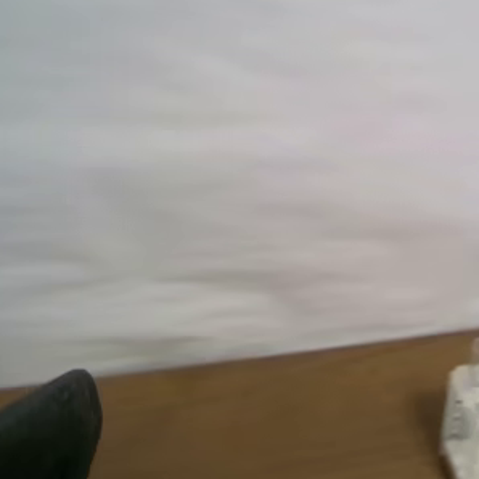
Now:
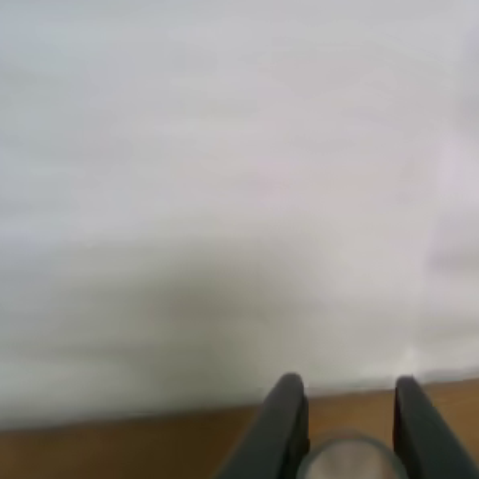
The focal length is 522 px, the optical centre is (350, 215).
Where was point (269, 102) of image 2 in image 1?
[429, 28]
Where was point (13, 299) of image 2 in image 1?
[193, 220]
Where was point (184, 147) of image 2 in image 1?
[360, 68]
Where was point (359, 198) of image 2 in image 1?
out of view
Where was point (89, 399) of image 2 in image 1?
[231, 336]
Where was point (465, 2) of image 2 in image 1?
out of view
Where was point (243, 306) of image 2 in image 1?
[380, 231]
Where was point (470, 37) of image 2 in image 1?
out of view
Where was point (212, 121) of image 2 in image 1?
[385, 44]
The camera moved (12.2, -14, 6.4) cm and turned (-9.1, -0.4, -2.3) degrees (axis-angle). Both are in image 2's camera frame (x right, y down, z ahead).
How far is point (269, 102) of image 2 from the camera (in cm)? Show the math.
In image 1: (429, 28)
Lens distortion: small
Without the rotation = (429, 28) rotated by (9.1, 0.4, 2.3) degrees = (448, -69)
Shift in x = 448 - 269 = 179 px
Pixels from centre = 448 - 350 = 98 px
Depth = (focal length · move right - pixels from centre · move ahead) / shift = (522 · 12.2 - 98 · 6.4) / 179 = (6368.4 - 627.2) / 179 = 5741.2 / 179 = 32.1 cm
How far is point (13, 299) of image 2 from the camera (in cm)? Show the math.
In image 1: (193, 220)
Lens distortion: small
Without the rotation = (193, 220) rotated by (9.1, 0.4, 2.3) degrees = (197, 130)
Shift in x = 197 - 13 = 184 px
Pixels from centre = 197 - 350 = -153 px
Depth = (focal length · move right - pixels from centre · move ahead) / shift = (522 · 12.2 - (-153) · 6.4) / 184 = (6368.4 - (-979.2)) / 184 = 7347.6 / 184 = 39.9 cm
